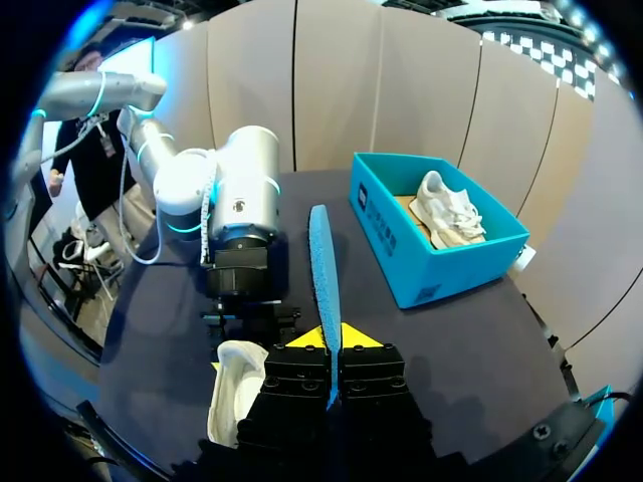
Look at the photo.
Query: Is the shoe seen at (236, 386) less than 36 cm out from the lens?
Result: Yes.
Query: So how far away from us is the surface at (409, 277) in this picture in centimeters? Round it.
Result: 31 cm.
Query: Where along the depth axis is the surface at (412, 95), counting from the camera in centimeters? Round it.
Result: 125 cm.
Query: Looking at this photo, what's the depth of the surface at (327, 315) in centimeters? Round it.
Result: 10 cm.
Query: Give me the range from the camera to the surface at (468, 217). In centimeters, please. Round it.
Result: 40 cm.
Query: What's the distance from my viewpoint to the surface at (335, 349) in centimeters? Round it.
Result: 9 cm.
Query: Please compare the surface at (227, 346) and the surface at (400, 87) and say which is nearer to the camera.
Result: The surface at (227, 346).
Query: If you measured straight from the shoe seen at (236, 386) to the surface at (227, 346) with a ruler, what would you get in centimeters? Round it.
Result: 8 cm.
